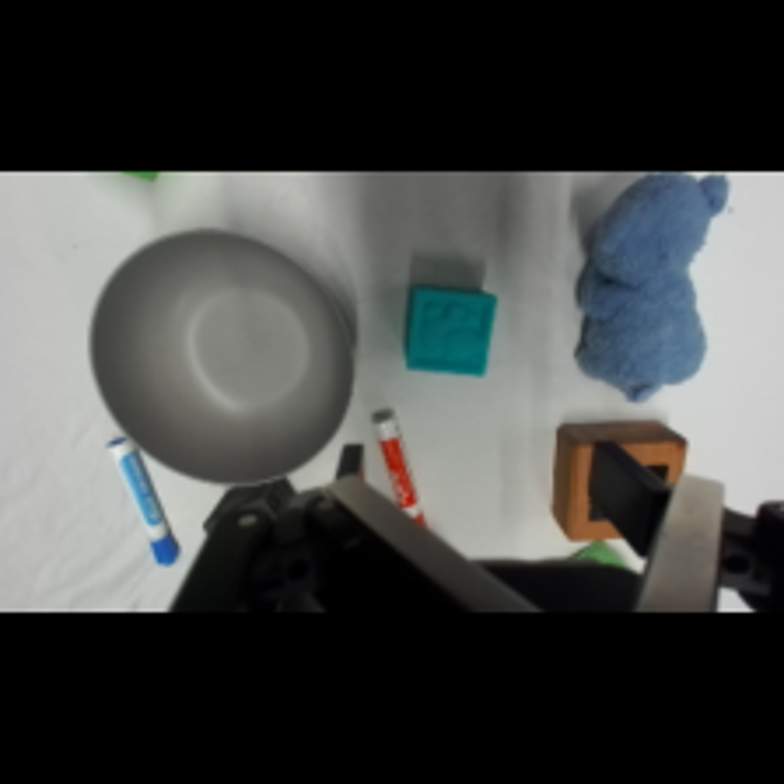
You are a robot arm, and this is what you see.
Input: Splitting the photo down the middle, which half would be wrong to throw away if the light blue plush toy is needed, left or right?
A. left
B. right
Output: B
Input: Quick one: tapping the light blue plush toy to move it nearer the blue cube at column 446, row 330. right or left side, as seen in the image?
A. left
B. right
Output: B
